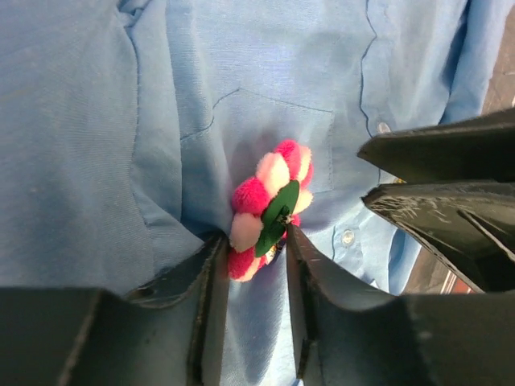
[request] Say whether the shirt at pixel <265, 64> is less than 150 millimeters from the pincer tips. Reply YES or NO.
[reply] YES
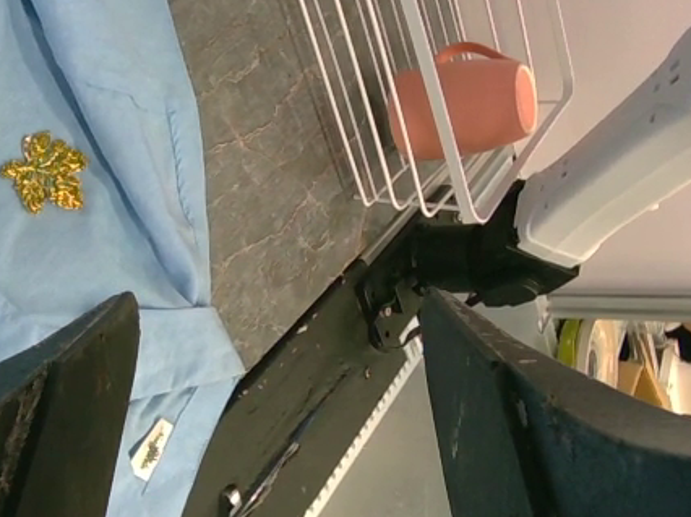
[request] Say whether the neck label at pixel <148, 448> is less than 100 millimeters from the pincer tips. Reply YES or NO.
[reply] NO
